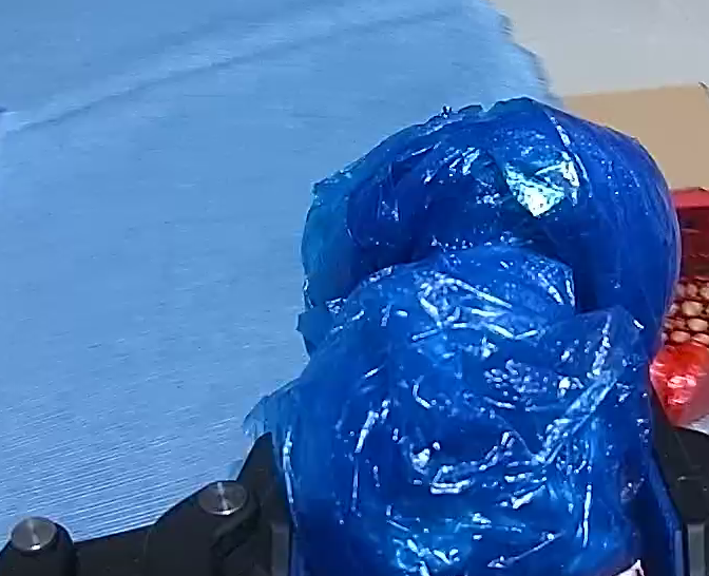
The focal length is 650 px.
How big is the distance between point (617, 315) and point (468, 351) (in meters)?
0.025

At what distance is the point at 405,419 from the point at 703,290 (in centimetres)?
29.7

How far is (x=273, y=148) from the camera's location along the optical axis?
0.267 m

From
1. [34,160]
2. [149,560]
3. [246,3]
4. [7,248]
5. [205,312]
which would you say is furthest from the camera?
[246,3]

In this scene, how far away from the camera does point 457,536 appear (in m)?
0.075

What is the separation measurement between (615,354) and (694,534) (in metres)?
0.028

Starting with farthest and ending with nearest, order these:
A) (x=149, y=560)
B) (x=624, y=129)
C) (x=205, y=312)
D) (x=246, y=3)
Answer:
(x=624, y=129), (x=246, y=3), (x=205, y=312), (x=149, y=560)

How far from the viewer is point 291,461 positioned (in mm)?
87

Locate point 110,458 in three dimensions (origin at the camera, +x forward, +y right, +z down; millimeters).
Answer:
(206, -85, 59)

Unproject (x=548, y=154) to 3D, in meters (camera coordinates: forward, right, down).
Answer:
(0.095, 0.029, -0.020)

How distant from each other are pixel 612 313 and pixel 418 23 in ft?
0.815

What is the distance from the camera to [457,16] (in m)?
0.300

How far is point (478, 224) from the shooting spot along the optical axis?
0.094 meters

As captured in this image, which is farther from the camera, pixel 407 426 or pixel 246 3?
pixel 246 3

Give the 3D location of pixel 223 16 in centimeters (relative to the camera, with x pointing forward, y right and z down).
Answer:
(33.0, -7.7, -14.5)

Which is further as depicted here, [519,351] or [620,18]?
[620,18]

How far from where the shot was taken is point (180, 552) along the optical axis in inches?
2.89

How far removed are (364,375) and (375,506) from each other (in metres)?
0.017

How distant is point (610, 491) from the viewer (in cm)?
8.0

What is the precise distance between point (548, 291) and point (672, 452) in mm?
31

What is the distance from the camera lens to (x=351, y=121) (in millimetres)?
267

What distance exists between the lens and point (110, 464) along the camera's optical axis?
20.5cm

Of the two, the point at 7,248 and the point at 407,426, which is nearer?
the point at 407,426
